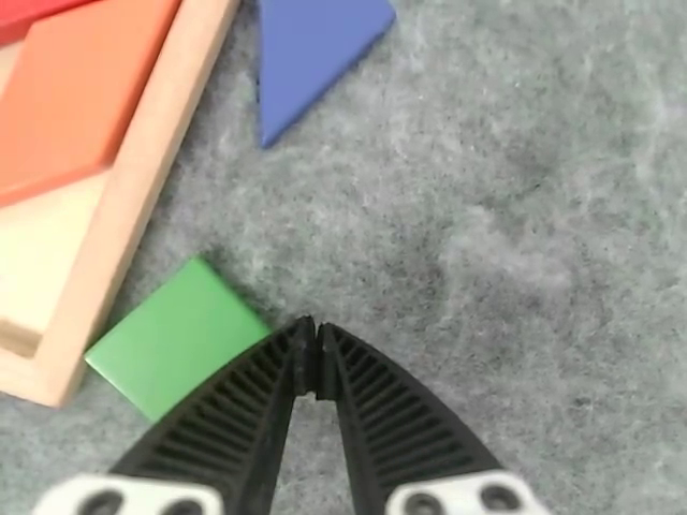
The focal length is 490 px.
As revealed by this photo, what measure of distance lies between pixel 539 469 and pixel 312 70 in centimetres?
12.6

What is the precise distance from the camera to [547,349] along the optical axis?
0.456 ft

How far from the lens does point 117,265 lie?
0.119 meters

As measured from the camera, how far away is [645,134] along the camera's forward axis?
13.9 cm

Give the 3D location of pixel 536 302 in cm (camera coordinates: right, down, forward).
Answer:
(5.6, 1.4, 13.8)

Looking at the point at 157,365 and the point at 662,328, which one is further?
the point at 662,328

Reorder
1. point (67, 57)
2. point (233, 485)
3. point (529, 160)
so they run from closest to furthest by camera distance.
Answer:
point (233, 485) < point (67, 57) < point (529, 160)

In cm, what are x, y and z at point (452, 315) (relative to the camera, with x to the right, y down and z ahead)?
(3.2, 1.8, 13.5)

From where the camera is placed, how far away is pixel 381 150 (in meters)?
0.132

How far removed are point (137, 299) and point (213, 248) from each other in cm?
2.3

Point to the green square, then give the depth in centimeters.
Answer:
(176, 334), 11.5 centimeters

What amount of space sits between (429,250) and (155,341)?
0.243 ft

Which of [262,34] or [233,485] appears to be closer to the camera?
[233,485]

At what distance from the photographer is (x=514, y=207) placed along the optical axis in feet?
0.447

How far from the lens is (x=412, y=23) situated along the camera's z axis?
13.0 centimetres

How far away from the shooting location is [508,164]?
136mm

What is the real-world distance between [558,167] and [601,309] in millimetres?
43

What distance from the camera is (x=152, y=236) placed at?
12.5cm
